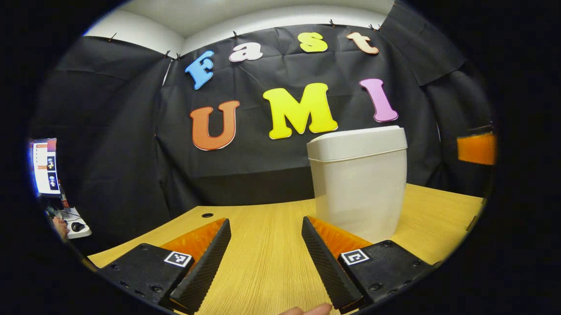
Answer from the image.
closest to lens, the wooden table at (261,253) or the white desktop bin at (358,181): The white desktop bin
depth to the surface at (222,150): 0.72 metres
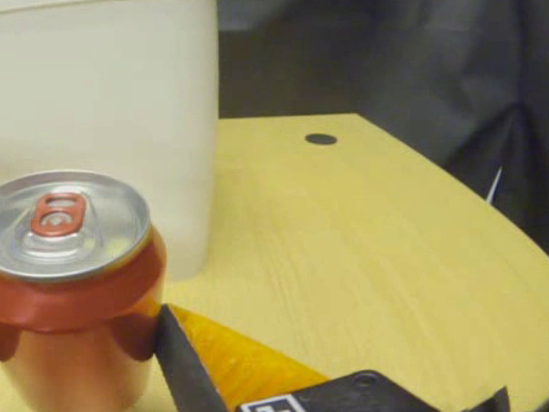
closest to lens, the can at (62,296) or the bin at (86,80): The can
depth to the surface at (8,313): 0.08 metres
